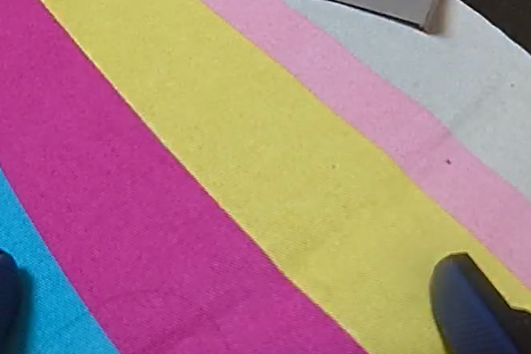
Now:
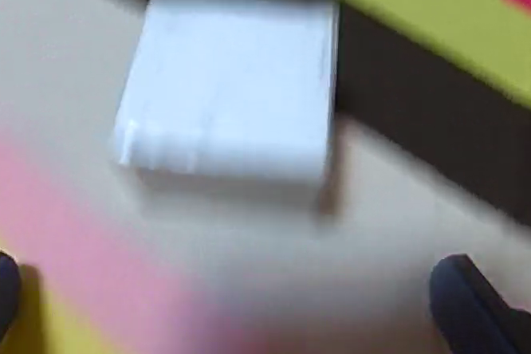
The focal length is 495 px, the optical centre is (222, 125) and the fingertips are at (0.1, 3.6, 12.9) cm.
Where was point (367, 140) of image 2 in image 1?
[461, 2]
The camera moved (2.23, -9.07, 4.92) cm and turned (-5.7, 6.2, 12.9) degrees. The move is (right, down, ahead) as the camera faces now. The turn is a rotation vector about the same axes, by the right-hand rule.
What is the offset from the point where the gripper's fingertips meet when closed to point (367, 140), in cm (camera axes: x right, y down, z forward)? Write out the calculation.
Same point in image 1: (461, 2)
Lens distortion: too large to triangulate
Estimated depth ~ 13.4 cm
Right of the camera = (x - centre x) * depth / focal length = (367 - 222) * 13.4 / 495 = 3.9 cm
Down from the camera = (y - centre y) * depth / focal length = (140 - 125) * 13.4 / 495 = 0.4 cm
From the fingertips = (right, down, depth) - fingertips = (3.9, 0.4, 13.4) - (0.1, 3.6, 12.9) = (3.8, -3.2, 0.5) cm
Between the fingers? no
